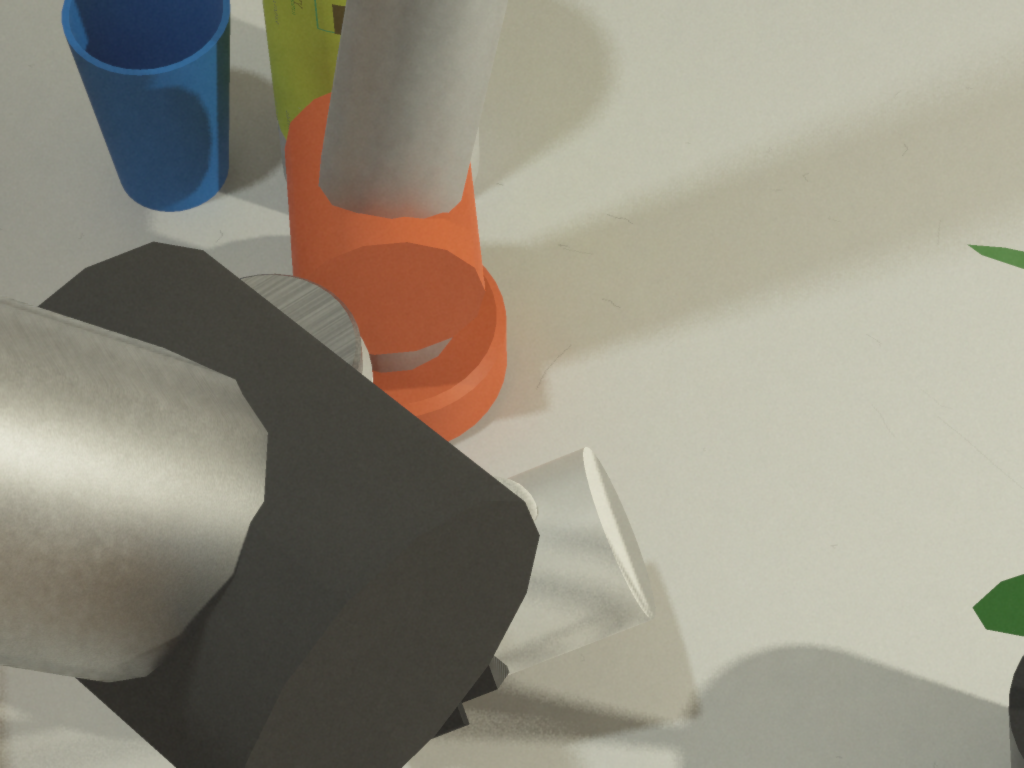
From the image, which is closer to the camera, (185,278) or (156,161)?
(185,278)

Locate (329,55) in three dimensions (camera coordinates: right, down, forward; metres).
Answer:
(-0.073, -0.132, 1.078)

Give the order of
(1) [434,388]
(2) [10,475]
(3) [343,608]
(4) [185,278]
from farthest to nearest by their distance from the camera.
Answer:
(1) [434,388] → (4) [185,278] → (3) [343,608] → (2) [10,475]

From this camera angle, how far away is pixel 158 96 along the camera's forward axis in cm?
110.6

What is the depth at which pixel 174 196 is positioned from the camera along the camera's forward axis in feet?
3.85

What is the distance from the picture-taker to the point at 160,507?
2.026 feet

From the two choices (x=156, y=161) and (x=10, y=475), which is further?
(x=156, y=161)

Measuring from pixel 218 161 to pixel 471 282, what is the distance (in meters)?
0.19

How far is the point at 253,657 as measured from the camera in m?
0.64

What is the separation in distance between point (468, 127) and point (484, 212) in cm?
20.2

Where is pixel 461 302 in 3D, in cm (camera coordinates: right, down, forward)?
(-2.0, -3.2, 103.7)

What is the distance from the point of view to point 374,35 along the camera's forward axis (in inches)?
36.86

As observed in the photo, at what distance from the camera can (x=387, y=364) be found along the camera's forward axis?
1.09m

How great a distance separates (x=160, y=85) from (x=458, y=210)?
153mm

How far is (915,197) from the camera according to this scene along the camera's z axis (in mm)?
1186

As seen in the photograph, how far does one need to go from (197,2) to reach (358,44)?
0.22 m

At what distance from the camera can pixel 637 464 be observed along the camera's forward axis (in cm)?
110.9
